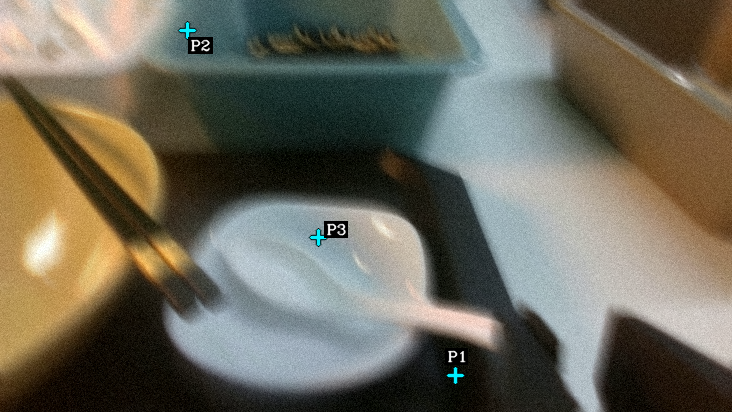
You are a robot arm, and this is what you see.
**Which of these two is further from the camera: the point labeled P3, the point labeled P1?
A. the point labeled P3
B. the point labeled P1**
A.

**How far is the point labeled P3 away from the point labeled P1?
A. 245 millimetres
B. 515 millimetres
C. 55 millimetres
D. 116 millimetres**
D.

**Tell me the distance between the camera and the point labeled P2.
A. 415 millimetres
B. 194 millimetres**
A.

